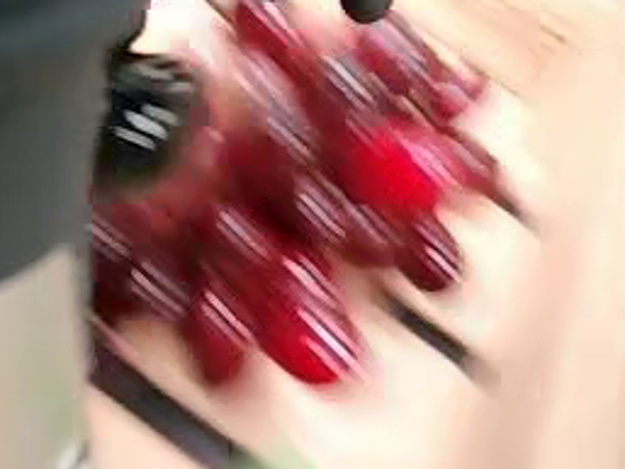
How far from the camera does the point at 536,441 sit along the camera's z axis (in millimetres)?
214

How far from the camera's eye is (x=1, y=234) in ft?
0.210

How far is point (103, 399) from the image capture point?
19.3 centimetres

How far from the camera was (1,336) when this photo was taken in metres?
0.071

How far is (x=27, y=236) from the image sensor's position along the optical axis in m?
0.066

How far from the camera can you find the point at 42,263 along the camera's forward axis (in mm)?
69

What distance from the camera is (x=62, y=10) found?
0.054m

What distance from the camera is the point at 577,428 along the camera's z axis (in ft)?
0.671

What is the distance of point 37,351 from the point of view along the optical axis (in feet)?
0.247
